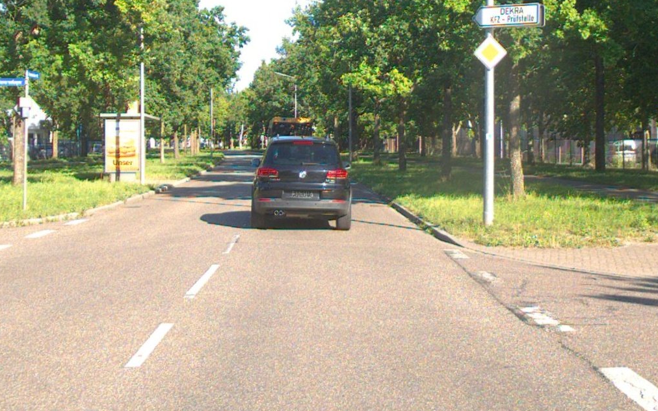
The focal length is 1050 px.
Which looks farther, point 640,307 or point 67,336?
point 640,307

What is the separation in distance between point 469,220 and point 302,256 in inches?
192

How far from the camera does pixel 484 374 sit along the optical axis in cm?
722

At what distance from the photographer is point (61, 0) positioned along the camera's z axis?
27.9 metres

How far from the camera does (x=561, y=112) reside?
5987 centimetres

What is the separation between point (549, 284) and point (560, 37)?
11432 millimetres

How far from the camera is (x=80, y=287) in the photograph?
11534 mm

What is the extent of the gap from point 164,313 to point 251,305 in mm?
881

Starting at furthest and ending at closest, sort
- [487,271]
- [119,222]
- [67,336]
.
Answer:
1. [119,222]
2. [487,271]
3. [67,336]

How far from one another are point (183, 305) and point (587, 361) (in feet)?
13.7

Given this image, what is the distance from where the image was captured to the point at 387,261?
14195 millimetres

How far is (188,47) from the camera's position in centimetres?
5351

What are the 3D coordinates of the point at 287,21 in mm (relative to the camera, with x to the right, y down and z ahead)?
(-2422, -10306, 61180)

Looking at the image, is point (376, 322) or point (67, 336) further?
point (376, 322)

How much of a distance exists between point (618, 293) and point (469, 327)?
9.40ft

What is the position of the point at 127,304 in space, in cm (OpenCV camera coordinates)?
(-191, 90, 1010)

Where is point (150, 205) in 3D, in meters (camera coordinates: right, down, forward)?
(-4.60, 0.00, 27.29)

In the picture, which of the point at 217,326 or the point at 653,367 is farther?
the point at 217,326

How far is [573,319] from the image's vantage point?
31.1 feet

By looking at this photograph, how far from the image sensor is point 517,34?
21.7 meters

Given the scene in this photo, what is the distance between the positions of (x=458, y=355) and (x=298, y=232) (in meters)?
10.8

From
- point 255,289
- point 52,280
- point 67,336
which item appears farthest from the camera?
point 52,280

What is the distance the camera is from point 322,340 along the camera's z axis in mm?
8363
